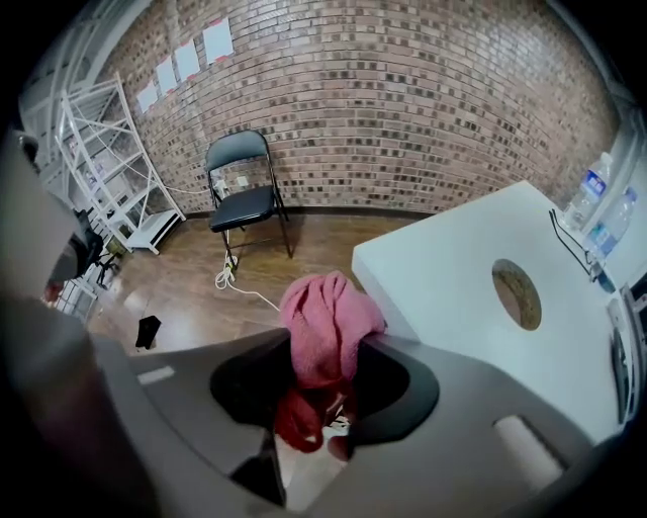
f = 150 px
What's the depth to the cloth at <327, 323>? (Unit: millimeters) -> approx. 90 mm
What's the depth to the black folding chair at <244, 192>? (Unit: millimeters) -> approx. 958 mm
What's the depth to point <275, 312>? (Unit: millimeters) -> approx. 836 mm
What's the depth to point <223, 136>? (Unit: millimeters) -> approx. 858 mm
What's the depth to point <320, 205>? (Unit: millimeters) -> approx. 1330 mm
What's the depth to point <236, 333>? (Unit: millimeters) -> approx. 754 mm
